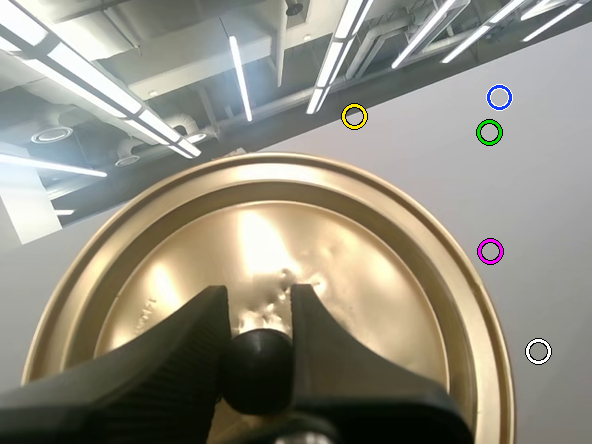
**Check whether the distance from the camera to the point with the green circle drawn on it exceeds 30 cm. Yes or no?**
yes

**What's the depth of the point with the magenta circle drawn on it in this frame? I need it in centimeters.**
50.0 cm

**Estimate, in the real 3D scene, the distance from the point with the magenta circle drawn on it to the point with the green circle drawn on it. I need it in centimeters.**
16.6 cm

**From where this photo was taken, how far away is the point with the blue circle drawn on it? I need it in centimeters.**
49.1 cm

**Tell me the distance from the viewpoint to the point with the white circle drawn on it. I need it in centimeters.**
51.2 cm

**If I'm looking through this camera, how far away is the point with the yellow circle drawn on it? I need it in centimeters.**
46.8 cm

